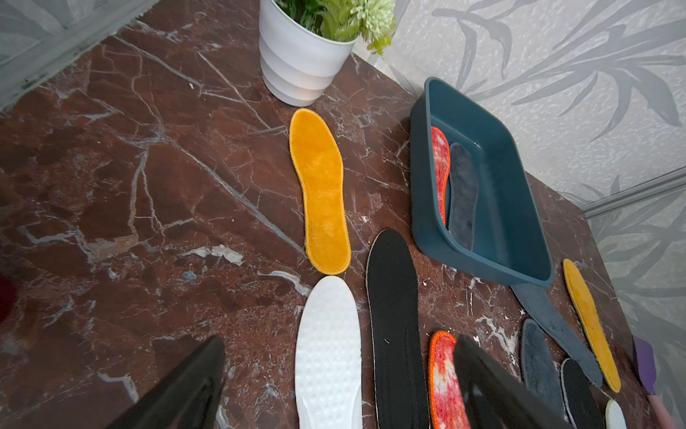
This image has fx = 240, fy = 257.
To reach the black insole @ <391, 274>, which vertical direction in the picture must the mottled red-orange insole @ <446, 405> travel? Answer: up
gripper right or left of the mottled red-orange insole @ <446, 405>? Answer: left
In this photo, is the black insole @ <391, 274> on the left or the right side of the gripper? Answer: right
